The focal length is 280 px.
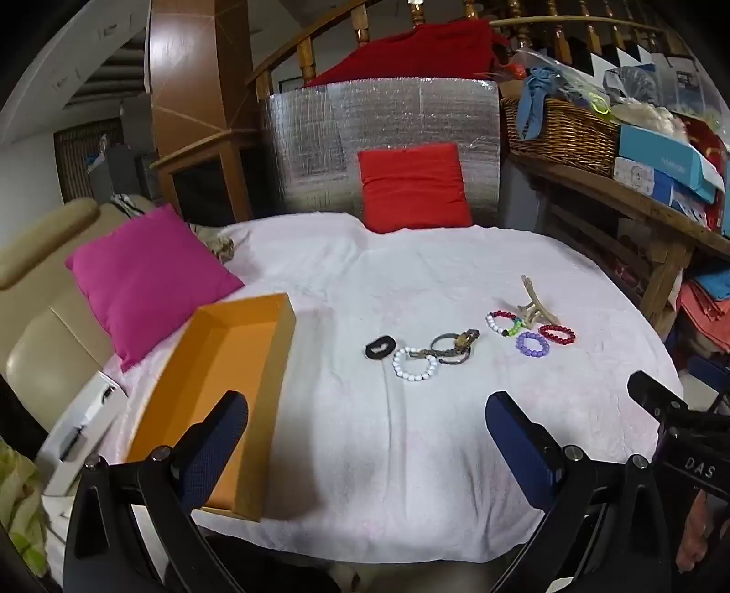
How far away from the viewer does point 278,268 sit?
2.544 feet

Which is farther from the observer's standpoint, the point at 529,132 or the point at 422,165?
the point at 422,165

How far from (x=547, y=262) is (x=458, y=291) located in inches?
13.62

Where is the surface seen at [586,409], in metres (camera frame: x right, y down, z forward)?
(0.299, 0.130, 0.271)

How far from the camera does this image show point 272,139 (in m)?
1.009

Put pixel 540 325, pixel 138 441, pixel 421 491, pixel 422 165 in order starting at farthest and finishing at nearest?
pixel 422 165 > pixel 540 325 > pixel 138 441 > pixel 421 491

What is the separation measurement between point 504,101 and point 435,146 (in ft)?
1.213

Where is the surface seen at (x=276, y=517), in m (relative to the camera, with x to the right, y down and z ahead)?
(-0.098, 0.230, 0.242)

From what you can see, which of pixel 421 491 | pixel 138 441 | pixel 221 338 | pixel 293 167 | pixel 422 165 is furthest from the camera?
pixel 293 167

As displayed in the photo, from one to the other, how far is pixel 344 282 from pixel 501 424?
22.96 inches

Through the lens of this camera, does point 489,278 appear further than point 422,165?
No

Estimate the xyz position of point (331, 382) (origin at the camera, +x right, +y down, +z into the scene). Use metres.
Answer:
(-0.046, 0.099, 0.390)

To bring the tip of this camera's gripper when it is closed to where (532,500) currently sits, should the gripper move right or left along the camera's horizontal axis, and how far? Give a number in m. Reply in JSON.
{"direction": "right", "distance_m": 0.052}

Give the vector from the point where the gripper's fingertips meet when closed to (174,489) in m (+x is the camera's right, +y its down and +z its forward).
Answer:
(-0.053, 0.015, -0.078)

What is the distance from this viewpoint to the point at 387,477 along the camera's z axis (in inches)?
10.45

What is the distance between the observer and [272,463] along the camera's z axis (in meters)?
0.291

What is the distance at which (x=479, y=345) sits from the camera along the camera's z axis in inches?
16.00

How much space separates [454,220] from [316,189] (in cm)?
61.0

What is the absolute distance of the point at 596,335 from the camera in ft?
1.237

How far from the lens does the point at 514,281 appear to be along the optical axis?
57.0 centimetres

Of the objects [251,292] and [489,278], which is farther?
[251,292]

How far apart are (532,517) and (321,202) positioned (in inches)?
49.97

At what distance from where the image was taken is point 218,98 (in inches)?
28.93

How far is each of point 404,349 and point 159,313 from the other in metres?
0.536

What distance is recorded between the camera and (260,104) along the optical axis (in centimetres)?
94.9

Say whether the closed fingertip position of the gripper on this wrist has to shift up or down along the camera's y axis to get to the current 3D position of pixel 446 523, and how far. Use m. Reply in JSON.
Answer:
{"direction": "down", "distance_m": 0.176}

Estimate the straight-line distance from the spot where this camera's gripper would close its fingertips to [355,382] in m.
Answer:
0.262
